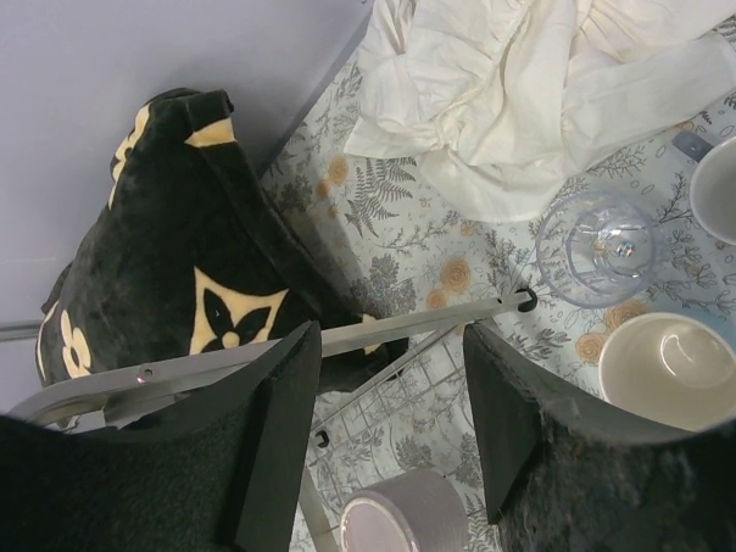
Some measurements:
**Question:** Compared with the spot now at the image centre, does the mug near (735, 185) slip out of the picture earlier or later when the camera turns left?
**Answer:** Earlier.

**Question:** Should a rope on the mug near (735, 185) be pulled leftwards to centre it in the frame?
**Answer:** Yes.

